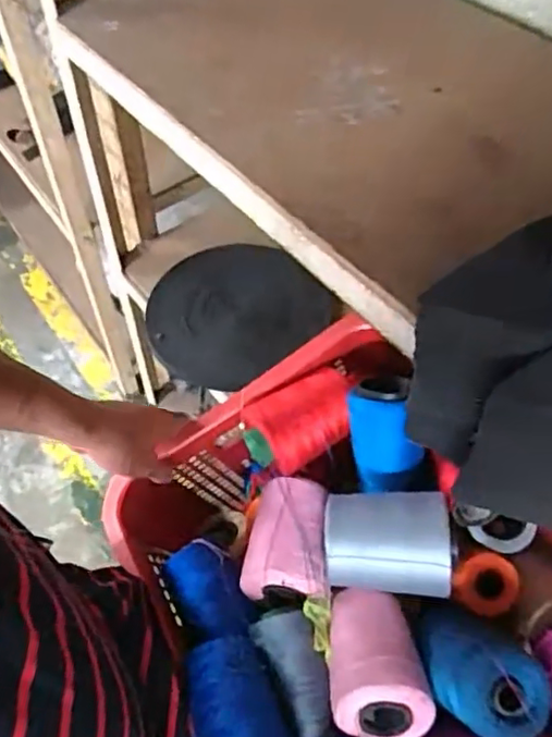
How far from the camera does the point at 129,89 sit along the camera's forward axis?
731 mm

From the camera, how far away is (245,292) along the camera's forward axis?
1138 millimetres

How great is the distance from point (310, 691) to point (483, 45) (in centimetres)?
72.8

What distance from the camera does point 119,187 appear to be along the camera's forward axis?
3.762 feet

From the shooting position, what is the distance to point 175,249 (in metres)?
1.24

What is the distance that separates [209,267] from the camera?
47.07 inches

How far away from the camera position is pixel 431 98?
2.375ft

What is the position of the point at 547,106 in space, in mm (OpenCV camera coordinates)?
(283, -280, 722)

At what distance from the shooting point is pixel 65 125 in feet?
3.47

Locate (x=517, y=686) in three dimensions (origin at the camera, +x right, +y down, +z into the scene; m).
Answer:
(0.171, 0.229, 0.495)

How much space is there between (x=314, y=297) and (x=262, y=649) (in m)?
0.63

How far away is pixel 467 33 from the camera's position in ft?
2.66

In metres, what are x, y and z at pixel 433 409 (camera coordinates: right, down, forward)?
(0.101, 0.027, 0.443)

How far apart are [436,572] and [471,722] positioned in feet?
0.35

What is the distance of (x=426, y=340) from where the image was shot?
42.1cm

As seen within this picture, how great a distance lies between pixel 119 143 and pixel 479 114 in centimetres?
58.8
